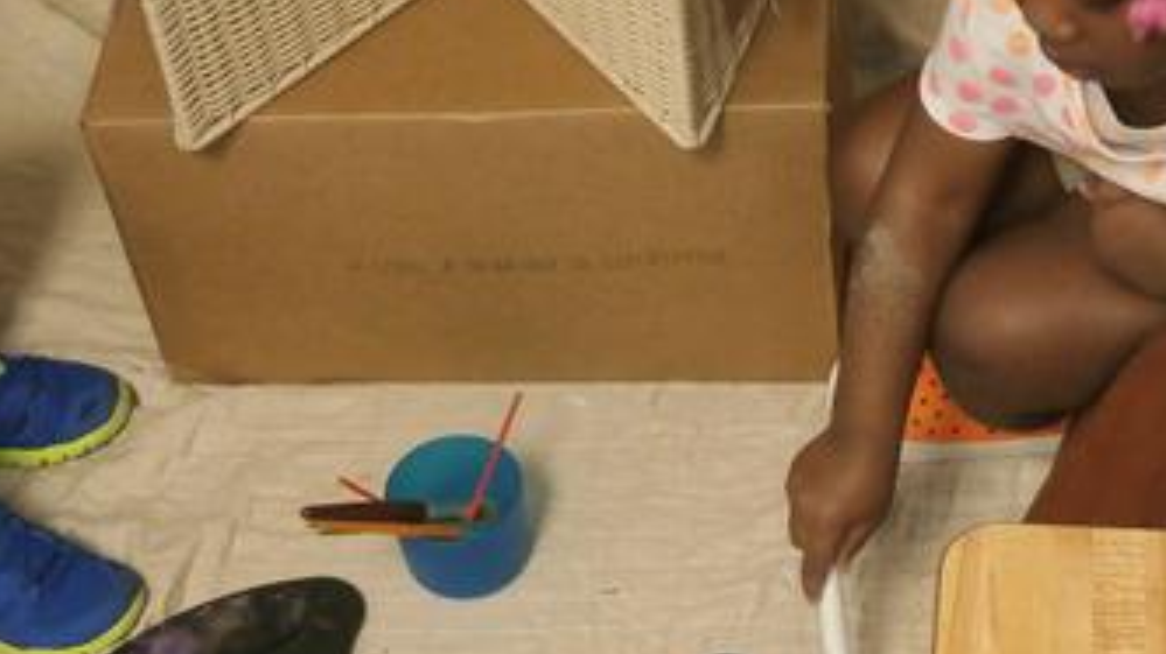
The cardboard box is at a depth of 5.7 ft.
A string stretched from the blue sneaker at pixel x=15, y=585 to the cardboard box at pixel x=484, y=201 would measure 1.2 ft.
